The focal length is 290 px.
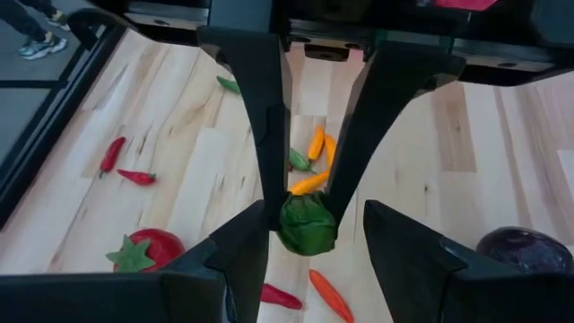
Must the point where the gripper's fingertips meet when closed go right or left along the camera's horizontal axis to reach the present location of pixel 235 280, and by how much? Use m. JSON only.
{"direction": "left", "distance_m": 0.022}

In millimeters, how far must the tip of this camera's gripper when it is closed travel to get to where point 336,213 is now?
9

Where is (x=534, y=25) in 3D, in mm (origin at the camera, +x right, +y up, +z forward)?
(73, 42, 86)

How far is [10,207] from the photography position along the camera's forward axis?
15.10 inches

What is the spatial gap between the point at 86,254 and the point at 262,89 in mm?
357

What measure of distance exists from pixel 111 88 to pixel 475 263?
554 mm

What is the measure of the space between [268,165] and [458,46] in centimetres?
8.3

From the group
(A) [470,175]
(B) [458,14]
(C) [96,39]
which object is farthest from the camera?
(C) [96,39]

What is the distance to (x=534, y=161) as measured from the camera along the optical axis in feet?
1.062

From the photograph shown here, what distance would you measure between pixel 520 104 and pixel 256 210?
411 mm

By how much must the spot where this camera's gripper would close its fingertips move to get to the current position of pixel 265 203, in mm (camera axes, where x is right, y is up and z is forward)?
(-20, 4, 6)

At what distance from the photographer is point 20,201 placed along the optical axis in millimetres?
391

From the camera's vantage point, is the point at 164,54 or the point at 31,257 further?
the point at 164,54

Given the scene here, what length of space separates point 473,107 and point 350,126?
13.52 inches

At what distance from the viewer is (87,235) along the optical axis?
35.3 cm

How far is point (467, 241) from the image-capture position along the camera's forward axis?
11.53 inches

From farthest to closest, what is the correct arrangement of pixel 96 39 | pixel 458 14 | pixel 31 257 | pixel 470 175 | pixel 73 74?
pixel 96 39
pixel 73 74
pixel 31 257
pixel 470 175
pixel 458 14

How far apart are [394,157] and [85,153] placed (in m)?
0.426

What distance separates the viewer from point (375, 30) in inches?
4.33

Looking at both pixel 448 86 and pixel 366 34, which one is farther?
pixel 448 86

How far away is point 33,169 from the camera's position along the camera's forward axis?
1.342ft

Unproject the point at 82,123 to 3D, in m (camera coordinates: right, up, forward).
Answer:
(-0.323, 0.064, 0.447)

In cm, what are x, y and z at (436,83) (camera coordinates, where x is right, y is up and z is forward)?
(5.5, 3.0, 10.8)

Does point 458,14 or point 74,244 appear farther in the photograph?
point 74,244

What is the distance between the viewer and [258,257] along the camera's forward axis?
8.8cm

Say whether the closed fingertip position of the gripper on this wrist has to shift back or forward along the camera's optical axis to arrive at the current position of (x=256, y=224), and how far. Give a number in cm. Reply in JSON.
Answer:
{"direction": "back", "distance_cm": 2.5}

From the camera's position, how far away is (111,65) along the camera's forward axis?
508mm
